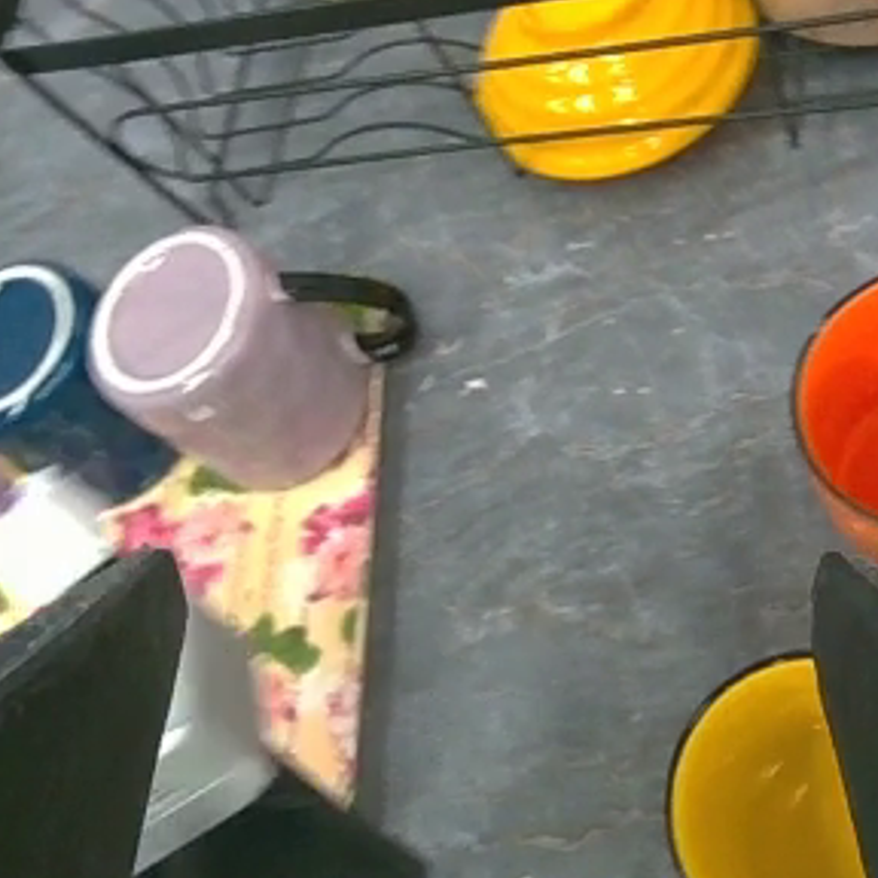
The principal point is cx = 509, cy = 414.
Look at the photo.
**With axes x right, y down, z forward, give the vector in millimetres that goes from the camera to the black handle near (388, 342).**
-51, -30, 507

